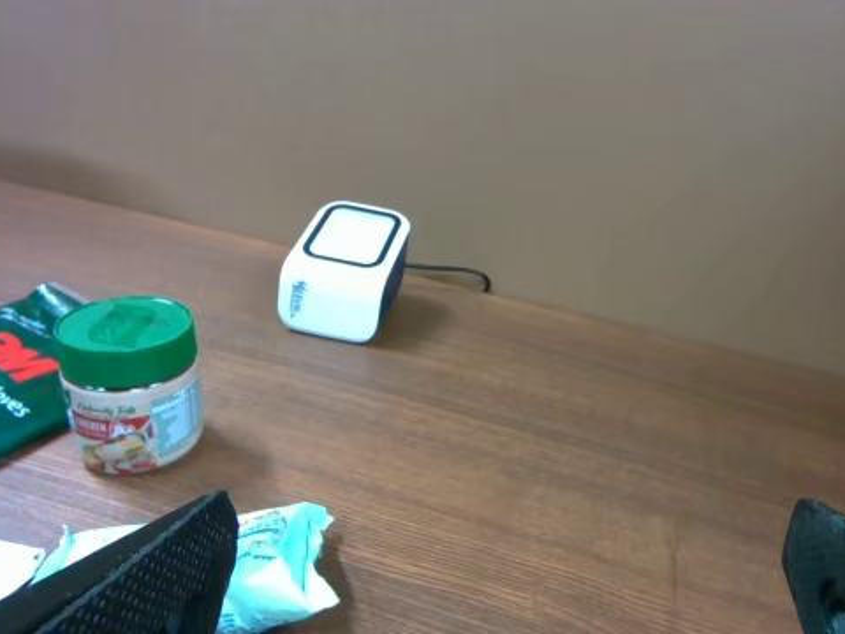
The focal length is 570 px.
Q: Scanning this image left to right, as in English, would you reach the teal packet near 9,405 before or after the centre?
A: before
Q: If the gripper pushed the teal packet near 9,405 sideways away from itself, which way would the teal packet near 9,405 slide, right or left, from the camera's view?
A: left
